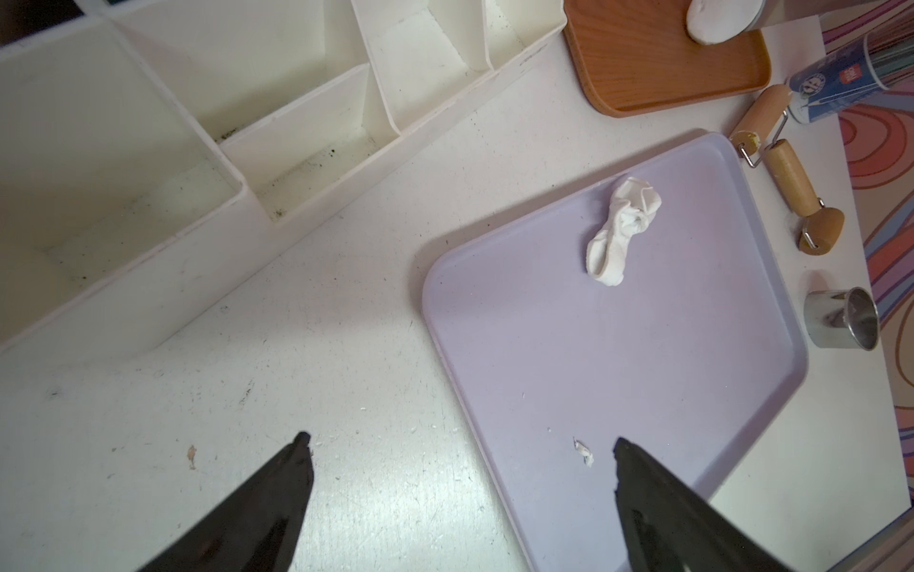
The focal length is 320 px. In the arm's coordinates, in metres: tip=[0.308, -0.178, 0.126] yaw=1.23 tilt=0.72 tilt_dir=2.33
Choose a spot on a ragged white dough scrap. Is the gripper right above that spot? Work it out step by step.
Ragged white dough scrap: at (636, 199)
Going straight down, the gripper lands at: (391, 398)
Offset right in the picture: about 0.195 m
Offset up in the picture: about 0.140 m
Picture right, in the arm's axes = (cos(yaw), sin(yaw)) = (cos(1.23), sin(1.23)) = (0.334, 0.942)
Picture up, in the arm's axes = (-sin(yaw), cos(yaw)) = (-0.942, 0.334)
Move = offset right * picture right + offset up * picture up = 0.195 * (0.334, 0.942) + 0.140 * (-0.942, 0.334) = (-0.067, 0.230) m
Goal = tip + move = (0.308, -0.178) + (-0.067, 0.230) = (0.241, 0.052) m
Distance to move = sqrt((-0.067)^2 + 0.230^2) = 0.240 m
Lined up (within 0.02 m)? 0.240 >= 0.02, so no
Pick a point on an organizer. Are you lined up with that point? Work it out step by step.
Organizer: at (131, 106)
Going straight down, the gripper lands at: (391, 398)
Offset right in the picture: about -0.112 m
Offset up in the picture: about 0.116 m
Picture right, in the arm's axes = (cos(yaw), sin(yaw)) = (cos(1.23), sin(1.23)) = (0.334, 0.942)
Picture up, in the arm's axes = (-sin(yaw), cos(yaw)) = (-0.942, 0.334)
Move = offset right * picture right + offset up * picture up = -0.112 * (0.334, 0.942) + 0.116 * (-0.942, 0.334) = (-0.147, -0.067) m
Goal = tip + move = (0.308, -0.178) + (-0.147, -0.067) = (0.161, -0.245) m
Distance to move = sqrt((-0.147)^2 + (-0.067)^2) = 0.162 m
Lined up (within 0.02 m)? 0.162 >= 0.02, so no
